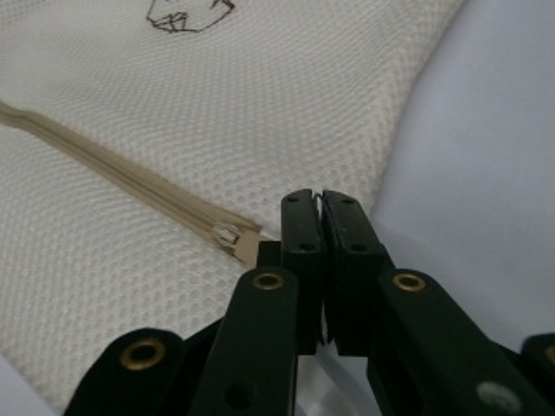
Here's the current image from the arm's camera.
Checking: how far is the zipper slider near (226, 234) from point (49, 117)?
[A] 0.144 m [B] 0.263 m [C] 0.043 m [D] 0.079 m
[A]
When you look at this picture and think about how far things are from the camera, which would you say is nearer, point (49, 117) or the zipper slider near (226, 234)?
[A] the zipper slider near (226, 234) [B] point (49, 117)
[A]
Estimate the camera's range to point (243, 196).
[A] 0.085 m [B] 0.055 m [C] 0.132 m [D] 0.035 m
[C]
